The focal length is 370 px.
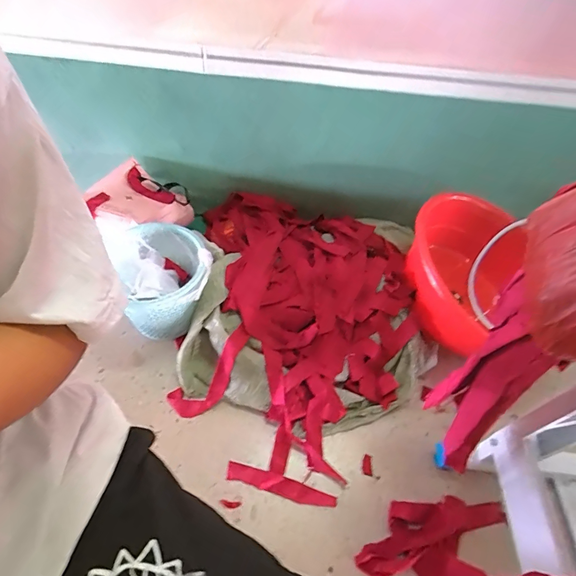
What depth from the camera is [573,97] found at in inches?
34.38

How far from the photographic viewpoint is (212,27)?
91.6 cm

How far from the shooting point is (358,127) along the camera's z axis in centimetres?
113.8

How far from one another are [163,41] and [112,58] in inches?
6.23

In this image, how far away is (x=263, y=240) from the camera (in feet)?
3.767

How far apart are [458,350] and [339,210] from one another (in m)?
0.608

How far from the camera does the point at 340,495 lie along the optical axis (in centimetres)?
85.5

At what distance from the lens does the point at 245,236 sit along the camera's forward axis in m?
1.168

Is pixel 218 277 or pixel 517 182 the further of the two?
pixel 517 182

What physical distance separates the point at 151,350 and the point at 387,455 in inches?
27.06

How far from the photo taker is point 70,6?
912mm

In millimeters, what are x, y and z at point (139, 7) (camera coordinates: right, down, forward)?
(-364, -690, 914)

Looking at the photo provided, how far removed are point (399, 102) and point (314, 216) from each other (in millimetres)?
469

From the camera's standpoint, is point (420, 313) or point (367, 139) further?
point (367, 139)

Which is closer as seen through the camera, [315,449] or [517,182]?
[315,449]

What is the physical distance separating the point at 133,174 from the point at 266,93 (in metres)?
0.503

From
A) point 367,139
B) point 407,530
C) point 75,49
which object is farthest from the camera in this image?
point 367,139

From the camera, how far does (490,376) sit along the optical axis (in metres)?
0.557

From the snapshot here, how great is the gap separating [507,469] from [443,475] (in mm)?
195

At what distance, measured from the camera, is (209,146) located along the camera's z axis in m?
1.195

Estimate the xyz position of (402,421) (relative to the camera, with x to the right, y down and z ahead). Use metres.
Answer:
(0.299, 0.349, 0.973)

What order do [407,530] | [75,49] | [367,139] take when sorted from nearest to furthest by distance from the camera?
[407,530], [75,49], [367,139]

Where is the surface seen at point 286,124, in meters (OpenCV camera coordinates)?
(-0.004, -0.500, 1.137)
